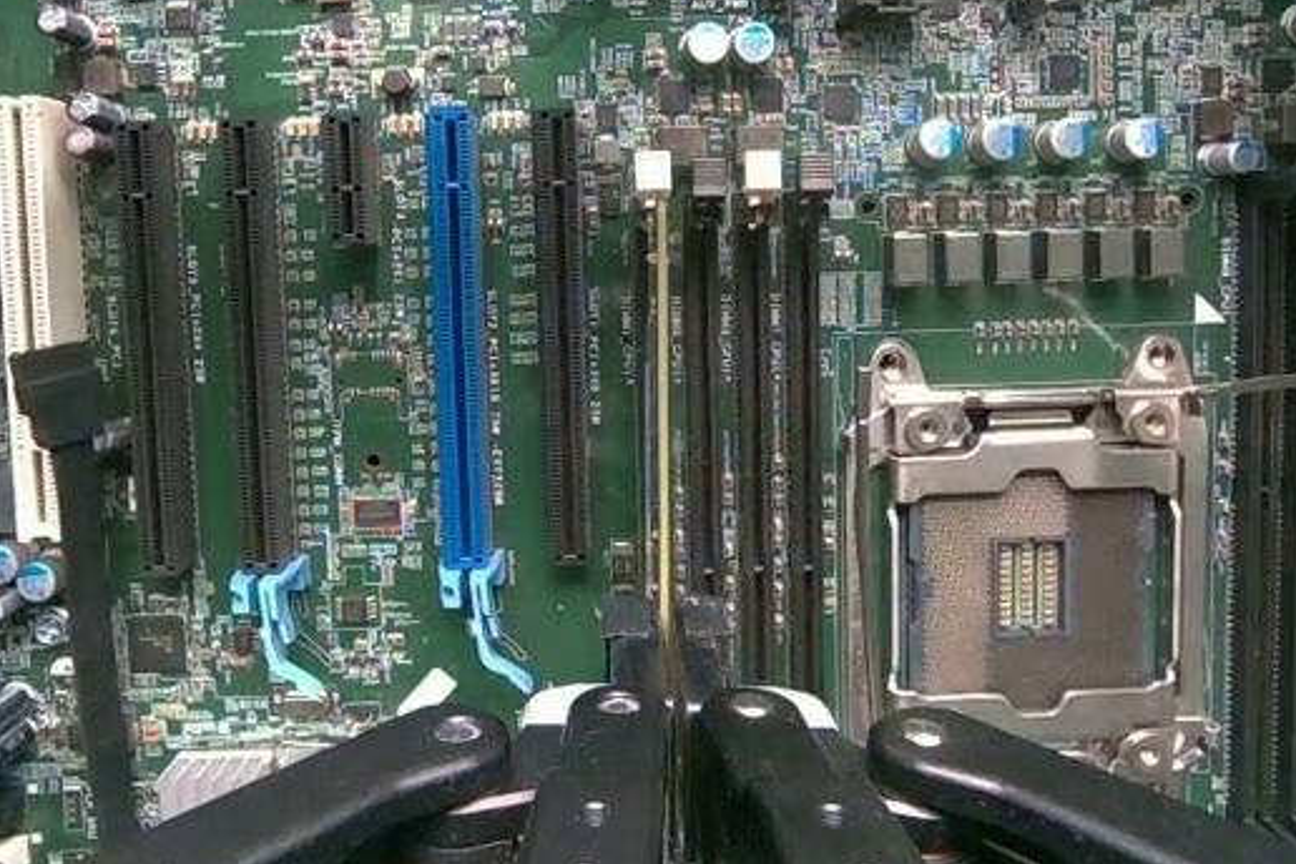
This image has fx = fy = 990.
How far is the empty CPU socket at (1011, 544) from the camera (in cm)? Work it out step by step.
Actual size ~ 7.0 cm
Opposite edges: (870, 546), (1207, 542)
Size in the image = sqrt((1207 - 870)**2 + (546 - 542)**2) = 337 px
Distance from the camera = focal length * actual size / size in the image = 990 * 7.0 / 337 = 20.6 cm
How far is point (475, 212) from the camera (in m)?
0.194
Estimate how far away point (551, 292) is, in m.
0.196
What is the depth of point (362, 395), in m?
0.202
